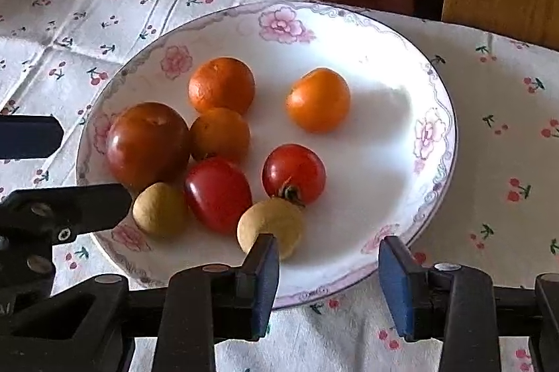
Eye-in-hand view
<question>What would you say the width of the red tomato located at (295, 176) is in centimetres? Round it. Answer in JSON.</question>
<answer>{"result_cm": 3}</answer>
<question>How far away from the viewer does the plate located at (391, 155) sit in centimetres? Round it. Answer in JSON.</question>
<answer>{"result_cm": 24}</answer>
<question>How far is the red tomato located at (295, 176) located from the plate located at (391, 155) in centimetres? Round it. Answer in JSON.</question>
<answer>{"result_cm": 5}</answer>
